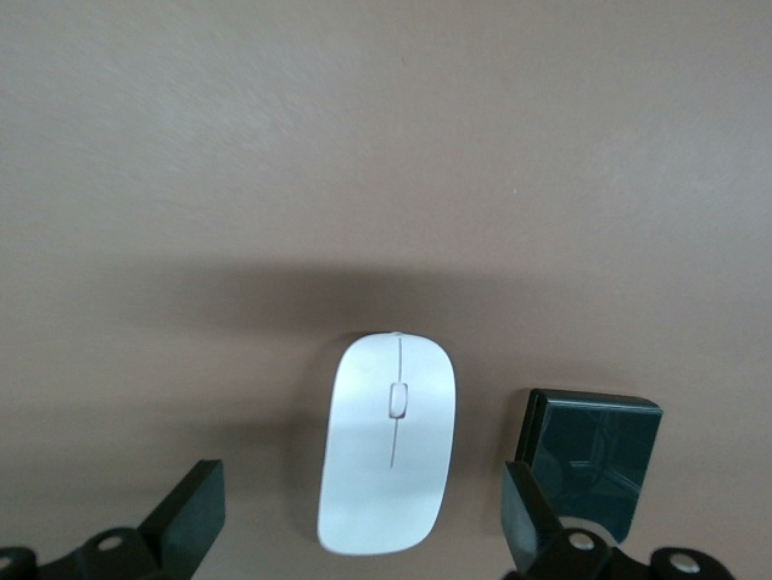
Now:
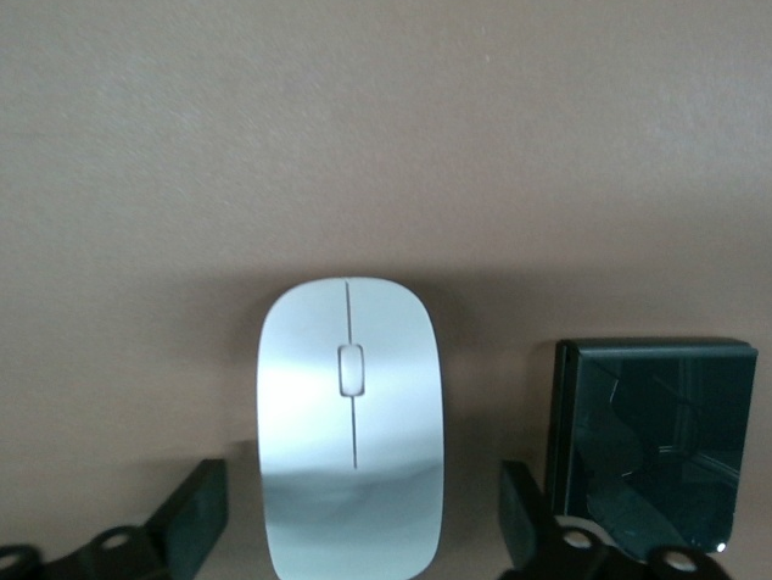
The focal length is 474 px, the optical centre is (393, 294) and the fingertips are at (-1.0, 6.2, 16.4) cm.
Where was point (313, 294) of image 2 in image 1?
[377, 344]
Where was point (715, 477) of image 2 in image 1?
[625, 492]
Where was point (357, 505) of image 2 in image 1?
[388, 493]
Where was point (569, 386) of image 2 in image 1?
[536, 423]
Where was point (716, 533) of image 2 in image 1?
[618, 530]
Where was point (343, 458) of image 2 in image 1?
[384, 459]
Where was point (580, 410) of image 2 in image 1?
[542, 439]
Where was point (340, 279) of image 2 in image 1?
[396, 335]
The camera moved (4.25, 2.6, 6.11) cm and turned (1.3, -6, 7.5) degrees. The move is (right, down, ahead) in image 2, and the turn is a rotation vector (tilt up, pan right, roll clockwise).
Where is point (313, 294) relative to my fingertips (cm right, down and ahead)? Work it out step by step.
Match in image 1: (377, 344)
Lens distortion: small
Without the rotation = (377, 344) rotated by (-1.3, 6, -7.5) degrees = (434, 353)
Parallax in x = 434 - 313 = 121 px
Pixels from centre = 434 - 393 = 41 px
Depth = (focal length * move right - pixels from centre * move ahead) / parallax = (474 * 4.25 - 41 * 6.11) / 121 = (2014.5 - 250.51) / 121 = 1763.99 / 121 = 14.6 cm
Right of the camera = (x - centre x) * depth / focal length = (313 - 393) * 14.6 / 474 = -2.5 cm
Down from the camera = (y - centre y) * depth / focal length = (294 - 294) * 14.6 / 474 = 0.0 cm
From the fingertips = (right, down, depth) - fingertips = (-2.5, 0.0, 14.6) - (-1.0, 6.2, 16.4) = (-1.5, -6.2, -1.8) cm
If I closed now, would that point be between the fingertips? no
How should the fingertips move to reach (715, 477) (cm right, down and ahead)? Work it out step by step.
Match in image 1: (625, 492)
Lens distortion: small
Without the rotation = (625, 492) rotated by (-1.3, 6, -7.5) degrees = (720, 480)
Parallax in x = 720 - 715 = 5 px, too small to triangulate
Depth by eye ≈ 17.5 cm
Right of the camera = (x - centre x) * depth / focal length = (715 - 393) * 17.5 / 474 = 11.9 cm
Down from the camera = (y - centre y) * depth / focal length = (477 - 294) * 17.5 / 474 = 6.8 cm
From the fingertips = (right, down, depth) - fingertips = (11.9, 6.8, 17.5) - (-1.0, 6.2, 16.4) = (12.9, 0.6, 1.1) cm
If I closed now, would that point be between the fingertips? no
